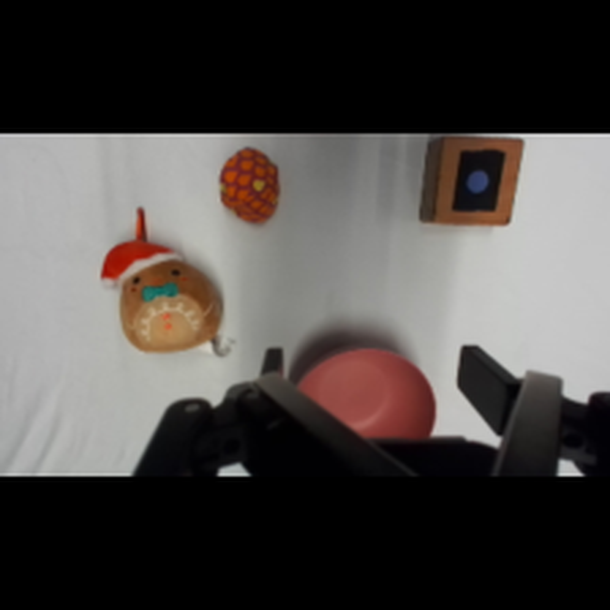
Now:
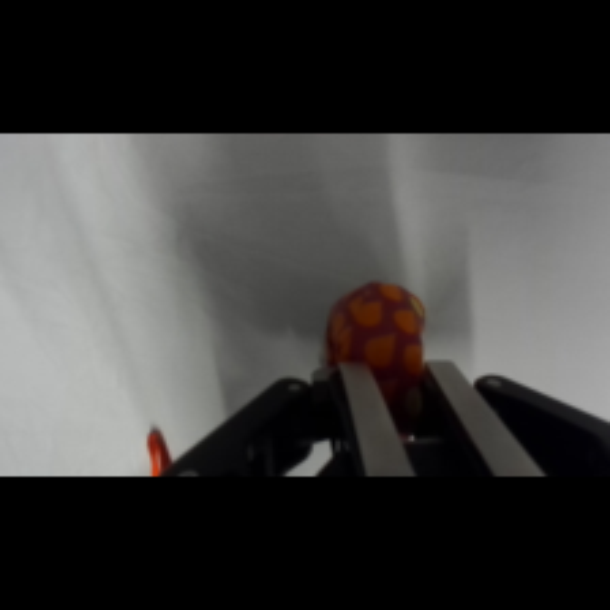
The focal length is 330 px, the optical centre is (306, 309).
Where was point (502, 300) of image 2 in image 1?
[314, 185]
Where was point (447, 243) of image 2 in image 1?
[293, 151]
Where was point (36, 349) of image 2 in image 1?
[96, 151]
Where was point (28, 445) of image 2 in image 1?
[78, 199]
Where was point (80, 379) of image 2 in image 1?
[113, 171]
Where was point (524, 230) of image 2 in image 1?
[327, 154]
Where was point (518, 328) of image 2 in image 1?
[320, 200]
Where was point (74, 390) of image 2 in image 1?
[109, 176]
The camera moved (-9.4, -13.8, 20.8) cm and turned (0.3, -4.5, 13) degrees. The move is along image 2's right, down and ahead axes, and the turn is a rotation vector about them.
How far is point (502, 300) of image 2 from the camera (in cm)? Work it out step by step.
In image 1: (314, 185)
Lens distortion: small
Without the rotation = (314, 185) rotated by (-0.3, 4.5, -13) degrees = (312, 185)
Parallax in x = 312 - 502 = -190 px
Pixels from centre = 312 - 306 = 6 px
Depth = (focal length * move right - pixels from centre * move ahead) / parallax = (330 * (-9.4) - 6 * 20.8) / (-190) = (-3102 - 124.8) / (-190) = -3226.8 / (-190) = 17.0 cm
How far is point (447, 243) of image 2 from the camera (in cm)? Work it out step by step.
In image 1: (293, 151)
Lens distortion: small
Without the rotation = (293, 151) rotated by (-0.3, 4.5, -13) degrees = (284, 158)
Parallax in x = 284 - 447 = -163 px
Pixels from centre = 284 - 306 = -22 px
Depth = (focal length * move right - pixels from centre * move ahead) / parallax = (330 * (-9.4) - (-22) * 20.8) / (-163) = (-3102 - (-457.6)) / (-163) = -2644.4 / (-163) = 16.2 cm
